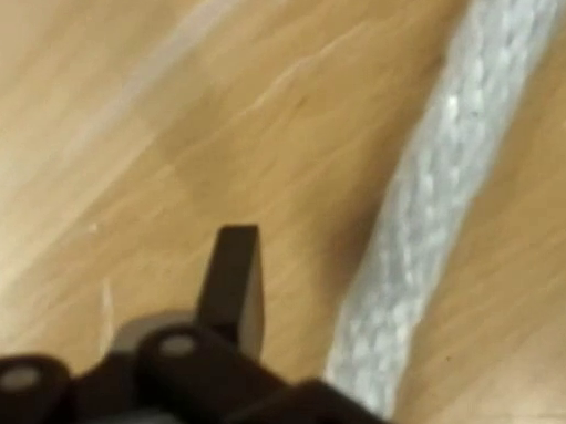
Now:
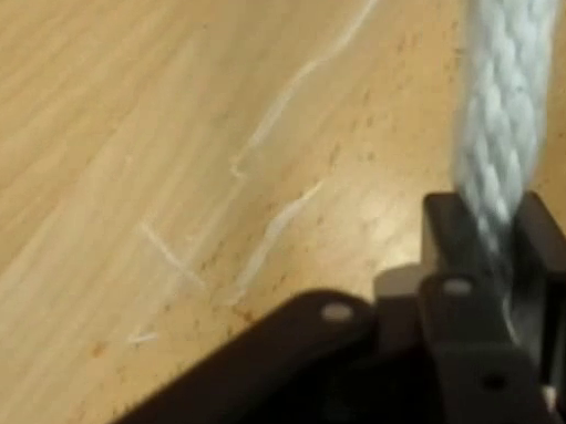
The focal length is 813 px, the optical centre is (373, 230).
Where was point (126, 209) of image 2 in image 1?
out of view
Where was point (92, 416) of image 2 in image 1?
out of view
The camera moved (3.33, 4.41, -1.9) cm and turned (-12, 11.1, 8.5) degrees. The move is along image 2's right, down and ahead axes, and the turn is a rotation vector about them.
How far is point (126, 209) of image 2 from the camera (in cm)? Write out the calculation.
Match in image 1: out of view, so can't triangulate
Estimated depth ≈ 22.0 cm
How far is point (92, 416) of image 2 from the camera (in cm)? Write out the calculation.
Match in image 1: out of view, so can't triangulate
Estimated depth ≈ 25.0 cm
